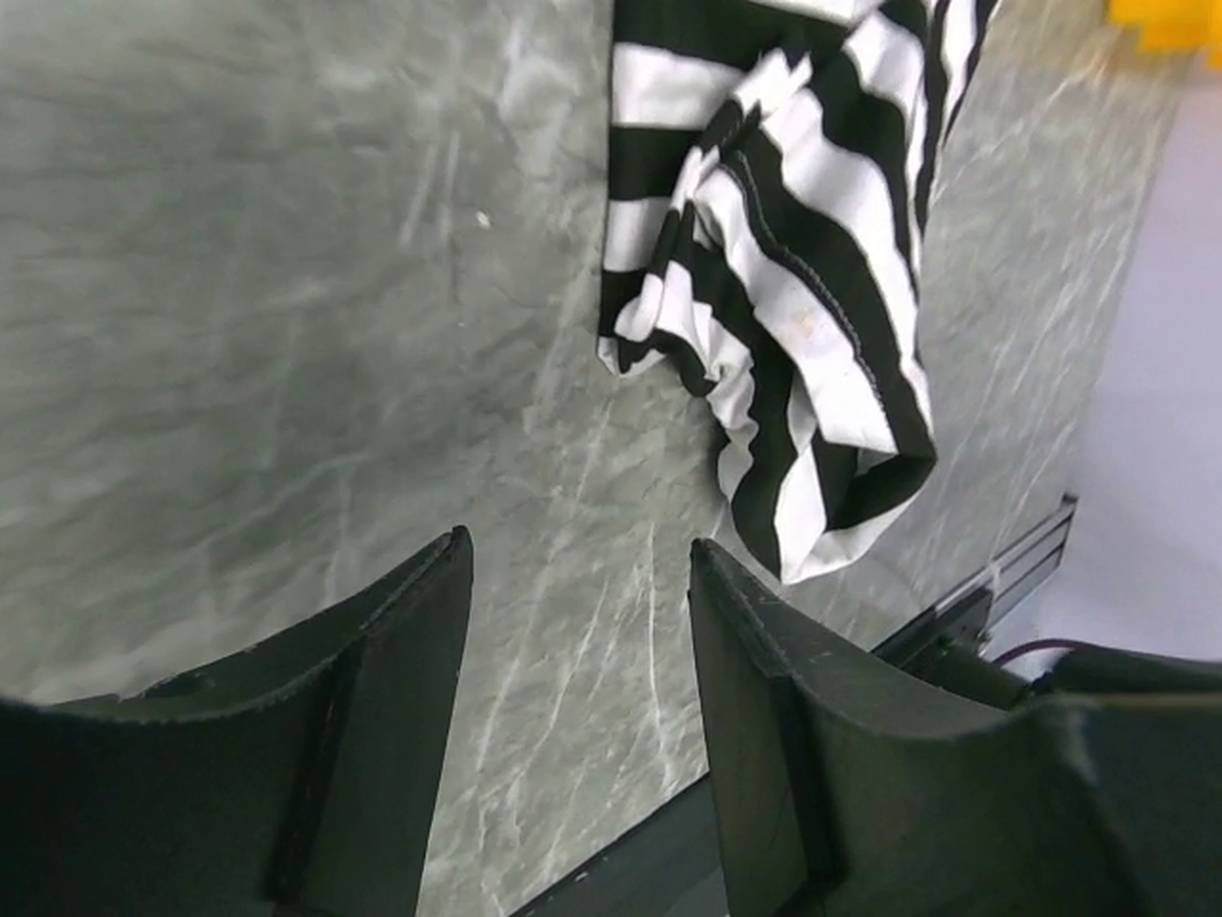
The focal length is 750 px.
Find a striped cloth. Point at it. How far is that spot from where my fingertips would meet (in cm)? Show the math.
Where the fingertips would meet: at (578, 552), depth ≈ 14.9 cm
Striped cloth: at (778, 125), depth ≈ 21.3 cm
Forward = object depth − fingertip depth = 21.3 − 14.9 = 6.4 cm
Right of the fingertips ≈ 5.5 cm
Down from the fingertips ≈ -11.5 cm
Straight-line distance = √(forward² + right² + down²) = √(6.4² + 5.5² + (-11.5)²) = 14.3 cm
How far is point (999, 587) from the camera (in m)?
0.595
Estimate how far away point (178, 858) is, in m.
0.056
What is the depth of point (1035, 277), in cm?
44.6
